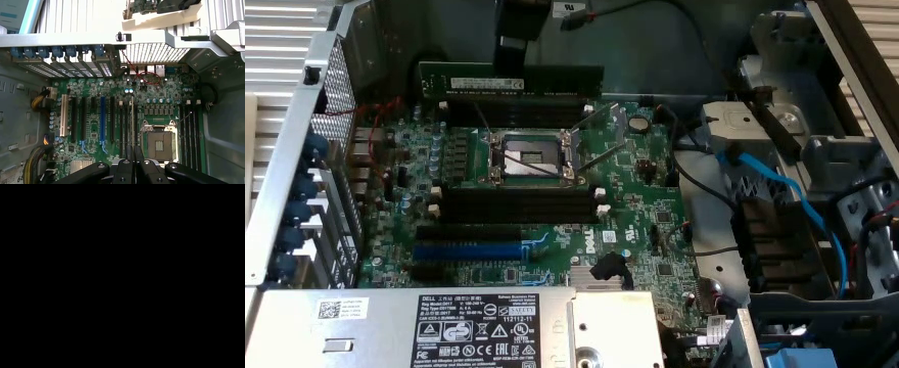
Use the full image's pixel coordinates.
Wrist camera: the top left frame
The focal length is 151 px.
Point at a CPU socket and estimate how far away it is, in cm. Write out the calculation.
Pixel: (159, 144)
Edge pixels: (140, 144), (177, 142)
Span in pixels = √((177 − 140)² + (144 − 142)²) = 37 px
Real span ≈ 7.5 cm
Depth = focal length × real span / span in pixels = 151 × 7.5 / 37 = 30.6 cm
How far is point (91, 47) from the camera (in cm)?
21.9
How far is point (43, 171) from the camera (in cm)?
30.0
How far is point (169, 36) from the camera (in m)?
0.186
